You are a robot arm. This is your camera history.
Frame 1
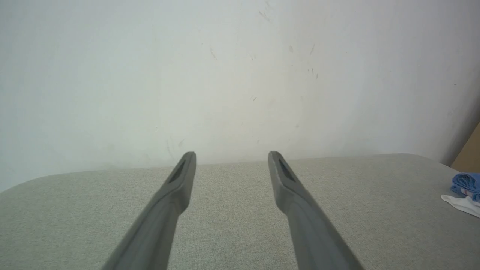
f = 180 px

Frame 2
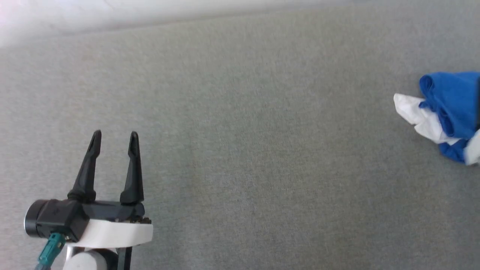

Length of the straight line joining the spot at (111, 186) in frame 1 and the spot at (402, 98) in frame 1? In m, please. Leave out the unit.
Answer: 0.892
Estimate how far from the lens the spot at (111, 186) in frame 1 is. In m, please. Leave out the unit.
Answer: 0.322
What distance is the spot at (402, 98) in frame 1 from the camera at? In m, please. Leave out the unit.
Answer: 0.638
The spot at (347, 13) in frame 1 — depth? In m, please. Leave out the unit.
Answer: 0.484
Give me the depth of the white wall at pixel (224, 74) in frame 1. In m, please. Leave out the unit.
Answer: 0.475
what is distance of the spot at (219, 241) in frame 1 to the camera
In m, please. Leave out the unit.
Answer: 0.223
